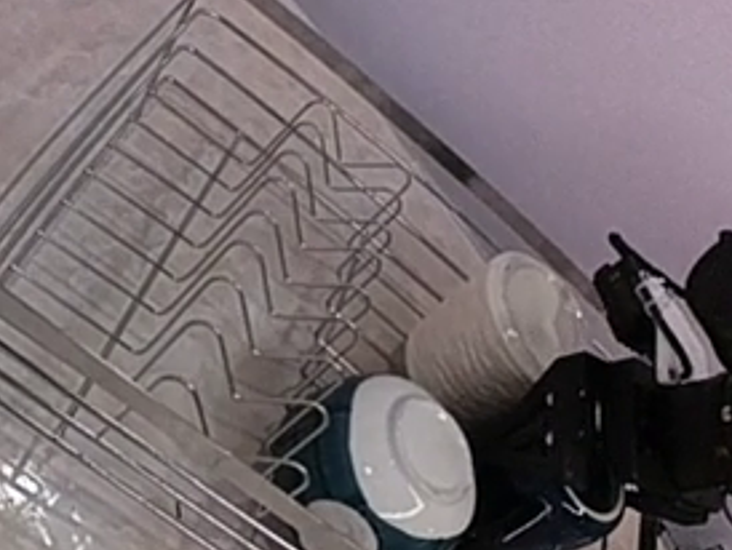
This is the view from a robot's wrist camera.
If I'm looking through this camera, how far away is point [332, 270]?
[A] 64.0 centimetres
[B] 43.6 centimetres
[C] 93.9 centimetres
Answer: A
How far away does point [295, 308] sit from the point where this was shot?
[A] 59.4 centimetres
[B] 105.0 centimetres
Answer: A
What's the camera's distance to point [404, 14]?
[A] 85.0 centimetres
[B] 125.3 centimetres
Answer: A
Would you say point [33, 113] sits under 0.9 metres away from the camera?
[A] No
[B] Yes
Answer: B
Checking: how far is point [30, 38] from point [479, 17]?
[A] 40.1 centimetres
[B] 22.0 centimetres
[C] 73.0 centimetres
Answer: A
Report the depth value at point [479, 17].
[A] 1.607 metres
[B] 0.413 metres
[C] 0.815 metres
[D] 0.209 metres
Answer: C
